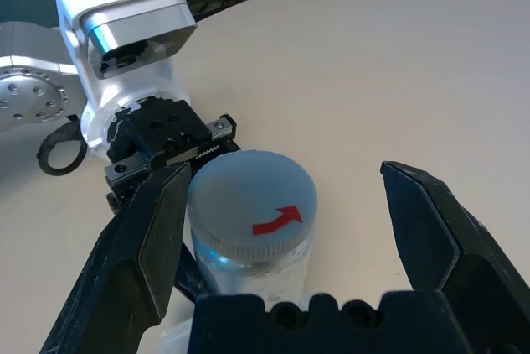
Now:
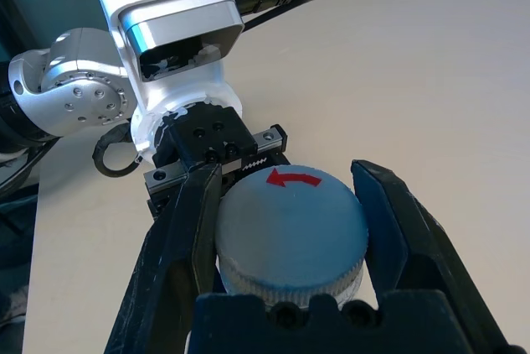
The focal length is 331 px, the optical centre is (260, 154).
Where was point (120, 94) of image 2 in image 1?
[61, 91]
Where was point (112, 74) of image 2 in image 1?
[51, 70]
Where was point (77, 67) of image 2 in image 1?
[12, 63]
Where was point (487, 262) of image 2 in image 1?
hidden
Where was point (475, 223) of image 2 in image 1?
hidden
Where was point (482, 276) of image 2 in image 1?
hidden
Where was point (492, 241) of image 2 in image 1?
hidden
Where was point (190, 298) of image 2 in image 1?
on the gripper
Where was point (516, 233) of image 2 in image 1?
hidden
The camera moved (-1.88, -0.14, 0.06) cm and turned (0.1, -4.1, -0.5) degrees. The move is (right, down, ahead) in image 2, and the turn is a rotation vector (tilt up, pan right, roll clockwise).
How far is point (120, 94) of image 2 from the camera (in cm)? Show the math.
Match in image 1: (61, 91)
Lens distortion: small
Corrected for the turn = (61, 91) rotated by (-0.1, 4.1, 0.5) degrees = (93, 92)
Shift in x = 93 − 120 = -27 px
Pixels from centre = 93 − 260 = -167 px
Depth = (focal length × move right − pixels from centre × move ahead) ÷ shift = (331 × (-1.88) − (-167) × 0.06) ÷ (-27) = (-622.28 − (-10.02)) ÷ (-27) = -612.26 ÷ (-27) = 22.7 cm
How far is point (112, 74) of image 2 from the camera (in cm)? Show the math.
Match in image 1: (51, 70)
Lens distortion: small
Corrected for the turn = (51, 70) rotated by (-0.1, 4.1, 0.5) degrees = (84, 72)
Shift in x = 84 − 112 = -28 px
Pixels from centre = 84 − 260 = -176 px
Depth = (focal length × move right − pixels from centre × move ahead) ÷ shift = (331 × (-1.88) − (-176) × 0.06) ÷ (-28) = (-622.28 − (-10.56)) ÷ (-28) = -611.72 ÷ (-28) = 21.8 cm
